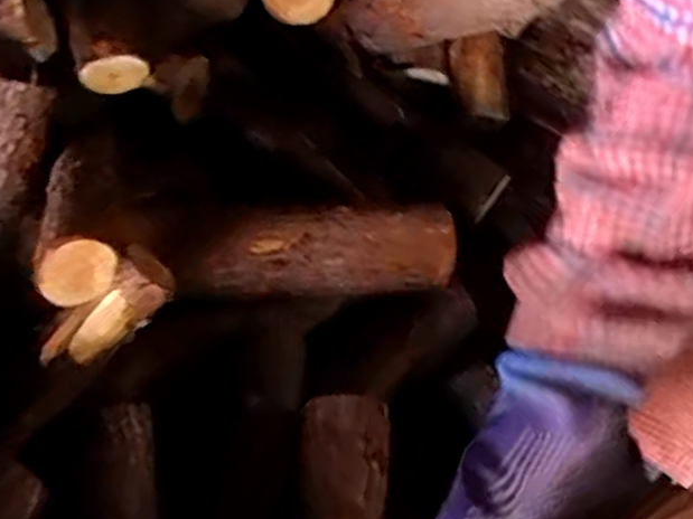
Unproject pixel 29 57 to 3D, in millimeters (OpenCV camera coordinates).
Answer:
(-296, -190, 778)

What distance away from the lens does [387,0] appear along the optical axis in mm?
1252

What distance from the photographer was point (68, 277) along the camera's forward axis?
0.737m

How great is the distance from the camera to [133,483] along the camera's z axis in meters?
0.883

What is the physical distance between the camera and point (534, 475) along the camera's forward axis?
1.337ft

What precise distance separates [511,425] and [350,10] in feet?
3.176

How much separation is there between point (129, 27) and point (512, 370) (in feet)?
2.411

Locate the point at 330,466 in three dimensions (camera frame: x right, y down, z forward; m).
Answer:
(-0.016, 0.208, 0.881)

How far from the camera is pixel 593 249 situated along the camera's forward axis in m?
0.407

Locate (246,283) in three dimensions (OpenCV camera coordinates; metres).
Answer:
(-0.113, 0.026, 0.972)

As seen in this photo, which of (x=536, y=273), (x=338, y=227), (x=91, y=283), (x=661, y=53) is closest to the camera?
(x=661, y=53)

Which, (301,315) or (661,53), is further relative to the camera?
(301,315)

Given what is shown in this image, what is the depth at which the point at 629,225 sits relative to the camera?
0.396 m

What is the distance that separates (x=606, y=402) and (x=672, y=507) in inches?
3.07

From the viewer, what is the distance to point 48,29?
79.0cm

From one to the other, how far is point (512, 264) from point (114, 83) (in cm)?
65.8

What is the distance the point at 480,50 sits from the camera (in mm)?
1392

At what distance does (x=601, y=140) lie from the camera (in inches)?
15.61

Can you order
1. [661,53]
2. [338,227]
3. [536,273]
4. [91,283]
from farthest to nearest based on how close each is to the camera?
[338,227] > [91,283] > [536,273] > [661,53]

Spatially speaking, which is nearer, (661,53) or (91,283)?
(661,53)

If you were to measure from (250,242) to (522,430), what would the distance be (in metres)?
0.617

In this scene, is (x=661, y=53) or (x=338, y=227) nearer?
(x=661, y=53)

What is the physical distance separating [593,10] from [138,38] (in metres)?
1.004
